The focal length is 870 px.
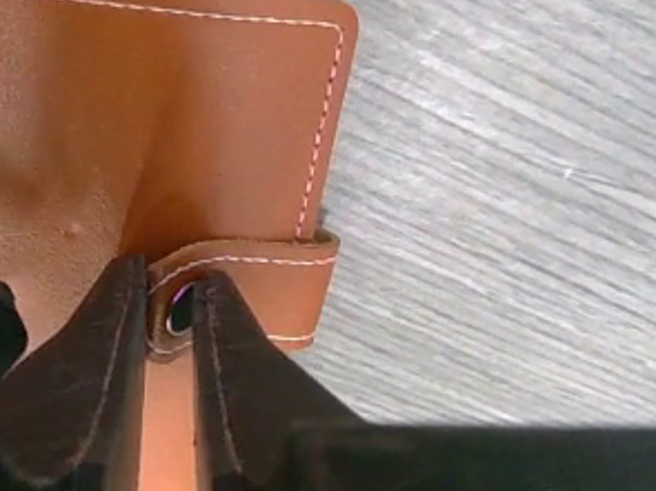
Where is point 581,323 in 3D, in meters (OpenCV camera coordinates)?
(0.050, 0.015, 0.185)

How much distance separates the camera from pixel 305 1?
138 mm

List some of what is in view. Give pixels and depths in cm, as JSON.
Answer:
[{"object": "small snap strap", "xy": [259, 272], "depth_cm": 15.4}]

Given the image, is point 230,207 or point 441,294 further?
point 441,294

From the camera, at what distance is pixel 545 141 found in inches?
6.47

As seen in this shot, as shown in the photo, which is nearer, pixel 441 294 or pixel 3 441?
pixel 3 441

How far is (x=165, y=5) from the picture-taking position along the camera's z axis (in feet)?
0.425

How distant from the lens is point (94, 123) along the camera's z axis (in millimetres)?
135

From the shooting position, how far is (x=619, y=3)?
15.4 cm

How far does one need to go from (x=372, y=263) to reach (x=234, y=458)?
0.103 metres

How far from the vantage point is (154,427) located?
0.168 meters

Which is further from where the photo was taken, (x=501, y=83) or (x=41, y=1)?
(x=501, y=83)

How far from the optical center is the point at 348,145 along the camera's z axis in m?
0.159

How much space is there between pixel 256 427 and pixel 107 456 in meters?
0.014

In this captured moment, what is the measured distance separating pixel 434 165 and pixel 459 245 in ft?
0.059

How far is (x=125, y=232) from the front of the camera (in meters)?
0.146

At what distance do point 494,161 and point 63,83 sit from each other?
79 millimetres

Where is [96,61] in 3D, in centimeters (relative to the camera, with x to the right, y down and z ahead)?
(-3.6, -2.9, 13.0)
